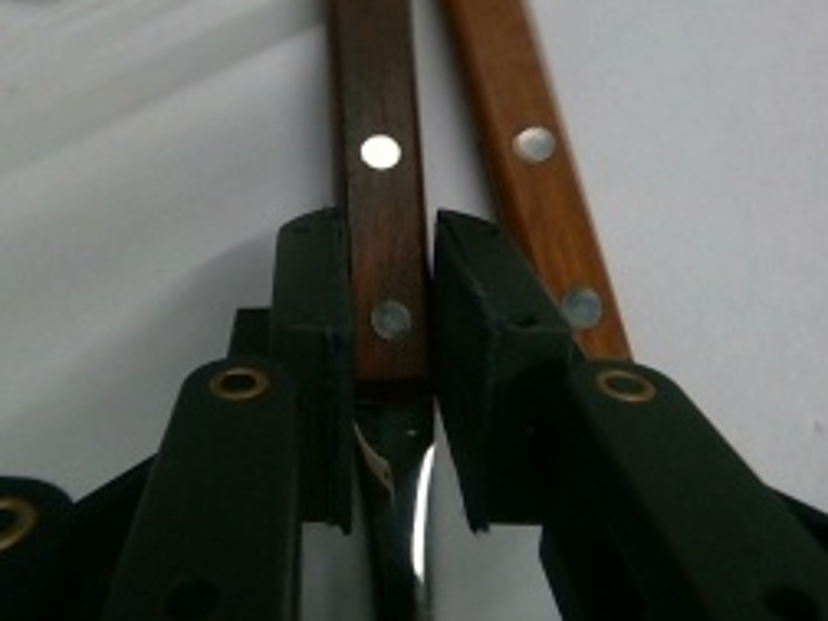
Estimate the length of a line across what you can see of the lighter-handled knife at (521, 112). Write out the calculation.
Actual size ≈ 1.3 cm
Edge pixels: (478, 126), (554, 103)
Size in the image = √((554 - 478)² + (126 - 103)²) = 79 px
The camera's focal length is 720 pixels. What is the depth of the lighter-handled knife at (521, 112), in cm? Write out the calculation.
Depth = focal length · actual size / size in the image = 720 · 1.3 / 79 = 11.8 cm
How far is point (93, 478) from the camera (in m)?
0.104
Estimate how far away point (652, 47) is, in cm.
13.6
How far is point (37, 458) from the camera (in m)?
0.105
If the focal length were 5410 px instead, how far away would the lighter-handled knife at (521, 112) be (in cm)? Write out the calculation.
Depth = focal length · actual size / size in the image = 5410 · 1.3 / 79 = 89.0 cm
